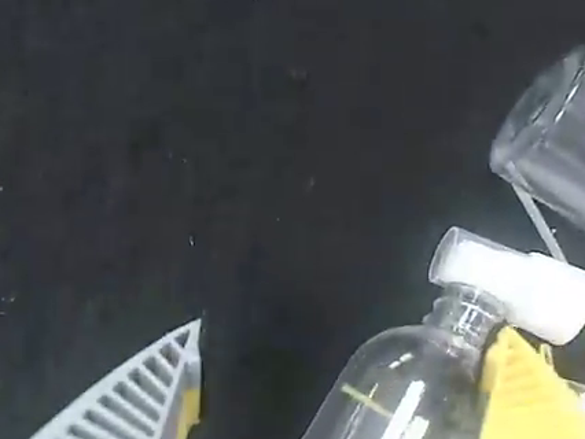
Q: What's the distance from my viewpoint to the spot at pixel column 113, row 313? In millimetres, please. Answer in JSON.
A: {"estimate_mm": 169}
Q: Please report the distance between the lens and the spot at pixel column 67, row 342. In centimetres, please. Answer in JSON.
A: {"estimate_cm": 16.5}
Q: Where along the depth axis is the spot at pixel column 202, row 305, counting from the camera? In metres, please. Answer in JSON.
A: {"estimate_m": 0.174}
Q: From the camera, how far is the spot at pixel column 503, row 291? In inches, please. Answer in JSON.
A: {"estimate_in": 5.9}
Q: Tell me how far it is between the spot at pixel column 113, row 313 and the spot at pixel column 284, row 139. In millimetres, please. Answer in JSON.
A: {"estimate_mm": 73}
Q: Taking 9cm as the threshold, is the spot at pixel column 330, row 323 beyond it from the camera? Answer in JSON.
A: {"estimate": true}
